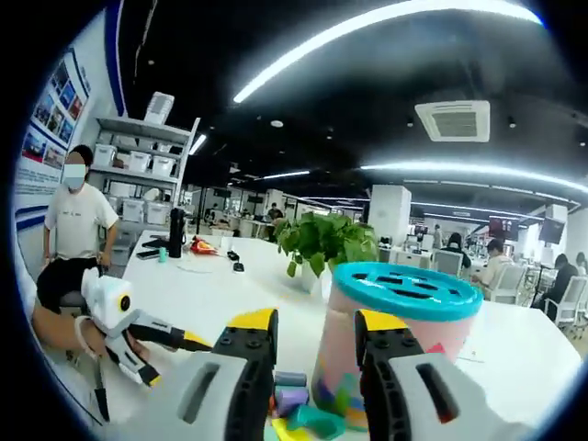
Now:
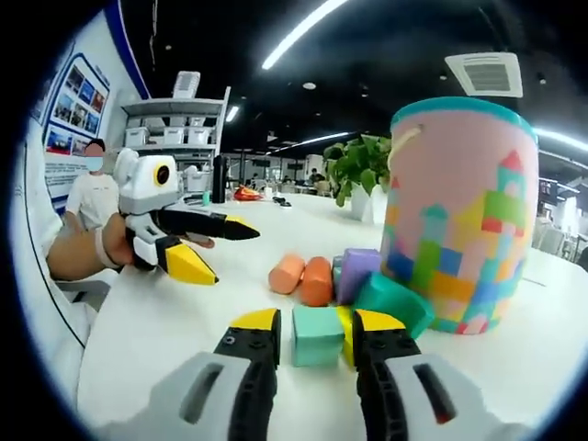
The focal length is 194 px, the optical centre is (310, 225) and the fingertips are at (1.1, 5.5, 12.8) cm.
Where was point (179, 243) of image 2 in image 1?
[157, 375]
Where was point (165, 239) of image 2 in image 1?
[146, 369]
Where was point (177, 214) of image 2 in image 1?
[142, 327]
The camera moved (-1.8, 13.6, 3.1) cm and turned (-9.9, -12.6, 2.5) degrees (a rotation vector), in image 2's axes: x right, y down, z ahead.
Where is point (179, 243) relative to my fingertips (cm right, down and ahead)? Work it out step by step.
Match in image 1: (157, 375)
Lens distortion: too large to triangulate
Depth ≈ 13.8 cm
Right of the camera ≈ -11.2 cm
Down from the camera ≈ 1.6 cm
Offset = (right, down, depth) − fingertips = (-11.2, 1.6, 13.8) − (1.1, 5.5, 12.8) = (-12.3, -3.9, 1.0) cm
Between the fingers? no
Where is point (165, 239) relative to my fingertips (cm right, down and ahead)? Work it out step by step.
Match in image 1: (146, 369)
Lens distortion: too large to triangulate
Depth ≈ 13.6 cm
Right of the camera ≈ -12.8 cm
Down from the camera ≈ 1.3 cm
Offset = (right, down, depth) − fingertips = (-12.8, 1.3, 13.6) − (1.1, 5.5, 12.8) = (-13.9, -4.2, 0.8) cm
Between the fingers? no
